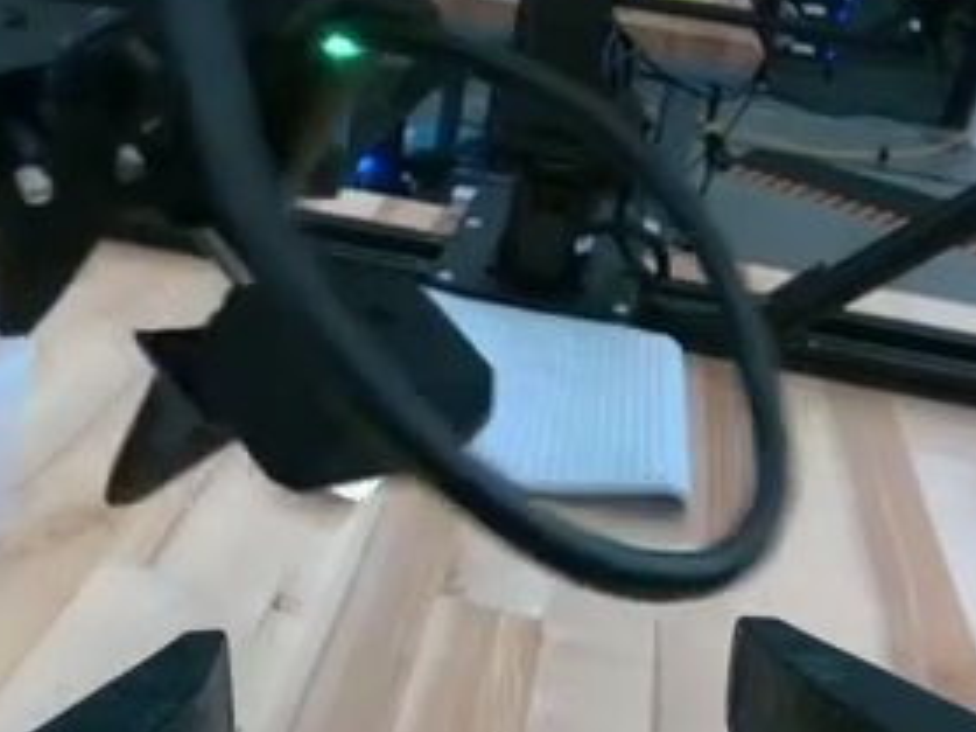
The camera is twenty-nine centimetres above the work surface.
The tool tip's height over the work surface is twenty-one centimetres.
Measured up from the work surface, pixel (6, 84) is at twenty-three centimetres.
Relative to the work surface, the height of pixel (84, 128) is twenty-two centimetres.
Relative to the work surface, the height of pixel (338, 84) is twenty-two centimetres.
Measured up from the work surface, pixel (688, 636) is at zero centimetres.
